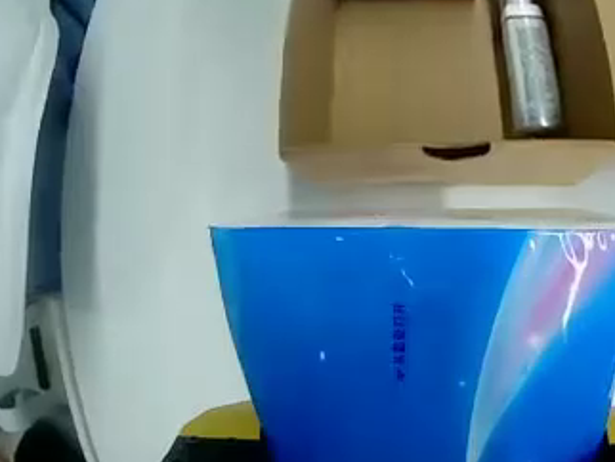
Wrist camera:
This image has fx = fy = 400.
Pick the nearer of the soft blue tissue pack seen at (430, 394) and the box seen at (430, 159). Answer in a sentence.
Out of the soft blue tissue pack seen at (430, 394) and the box seen at (430, 159), closest to the camera is the soft blue tissue pack.
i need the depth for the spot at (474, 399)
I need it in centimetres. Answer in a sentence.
In this image, the depth of the spot at (474, 399) is roughly 6.6 centimetres.
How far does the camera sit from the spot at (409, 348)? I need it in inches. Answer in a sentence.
In this image, the depth of the spot at (409, 348) is roughly 2.8 inches.
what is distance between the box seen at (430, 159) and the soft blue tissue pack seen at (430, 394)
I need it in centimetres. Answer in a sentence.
The segment joining the box seen at (430, 159) and the soft blue tissue pack seen at (430, 394) has a length of 12.0 centimetres.
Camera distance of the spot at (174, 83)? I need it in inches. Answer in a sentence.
From where the picture was taken, the spot at (174, 83) is about 12.0 inches away.
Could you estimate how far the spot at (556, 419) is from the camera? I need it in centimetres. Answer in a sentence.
Looking through the camera, the spot at (556, 419) is about 6.1 centimetres away.
